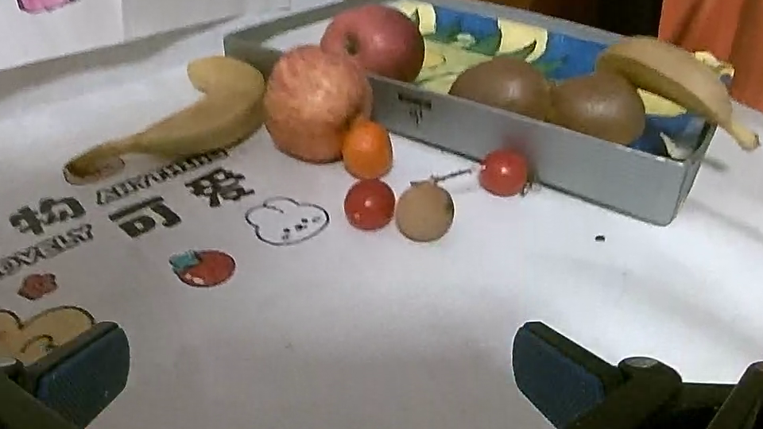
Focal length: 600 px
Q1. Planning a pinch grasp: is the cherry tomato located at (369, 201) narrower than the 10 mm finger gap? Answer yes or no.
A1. No

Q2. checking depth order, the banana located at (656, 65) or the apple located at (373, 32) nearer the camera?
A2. The banana

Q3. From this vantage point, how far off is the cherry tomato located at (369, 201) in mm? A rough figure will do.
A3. ~285 mm

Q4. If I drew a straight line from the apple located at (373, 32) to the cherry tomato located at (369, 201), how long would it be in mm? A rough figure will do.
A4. ~142 mm

